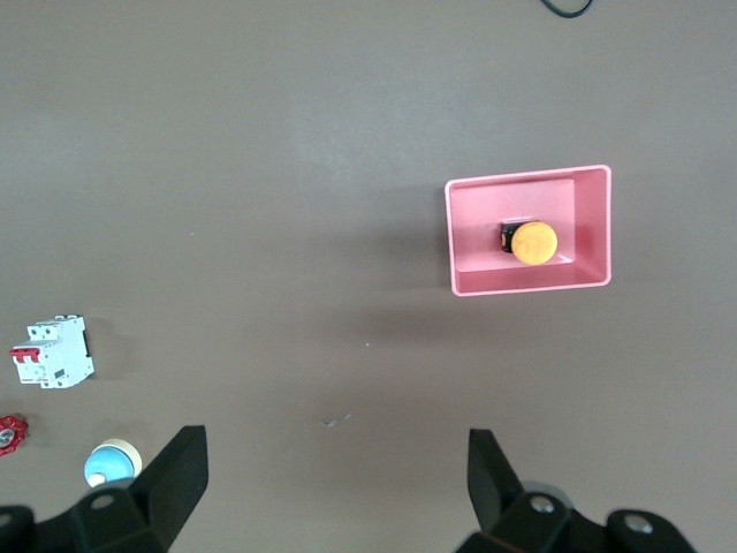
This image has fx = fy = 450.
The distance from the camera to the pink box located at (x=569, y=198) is 46cm.
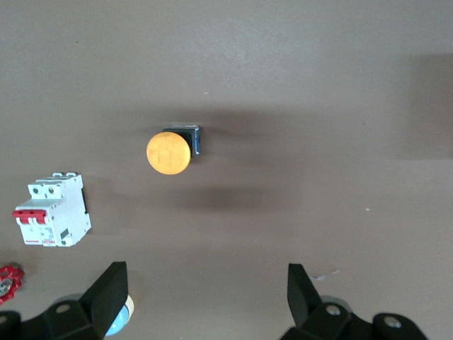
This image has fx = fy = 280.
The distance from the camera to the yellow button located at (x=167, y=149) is 24cm.
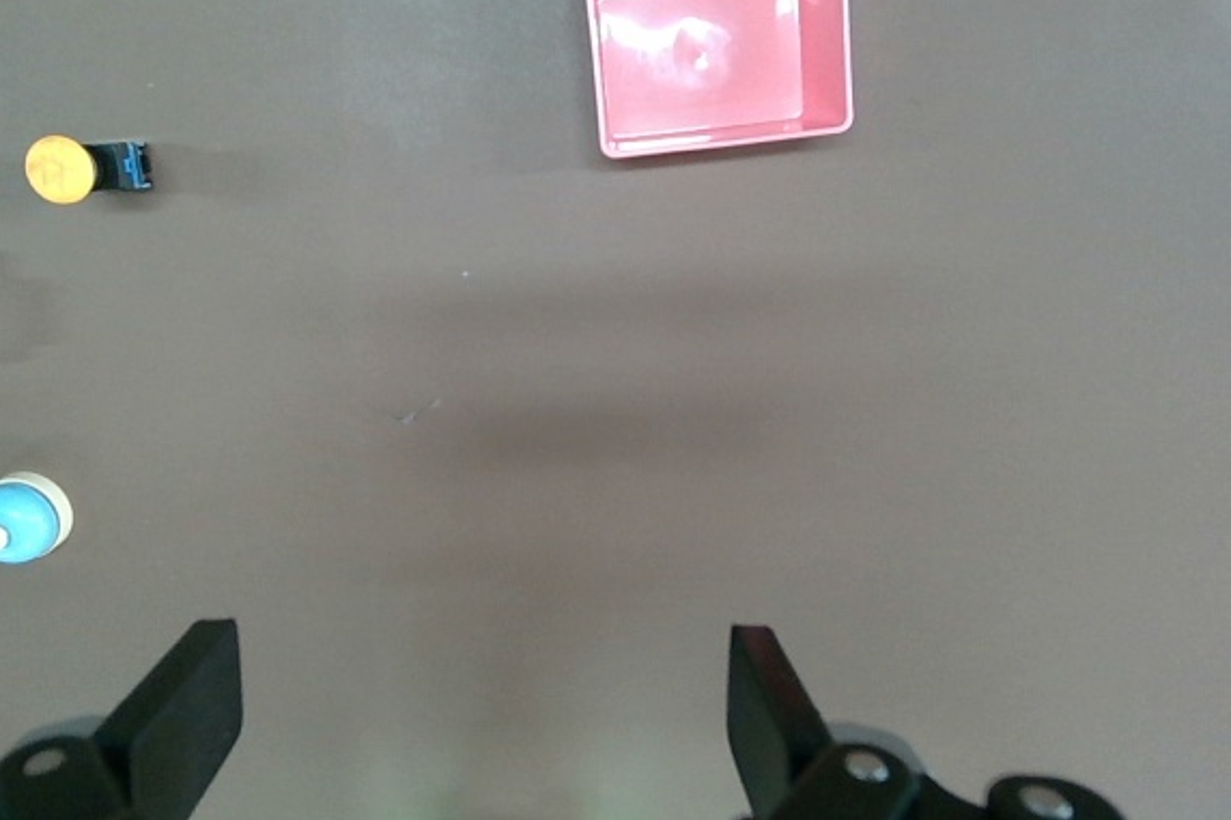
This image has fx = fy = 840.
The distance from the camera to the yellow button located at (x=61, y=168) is 48cm.
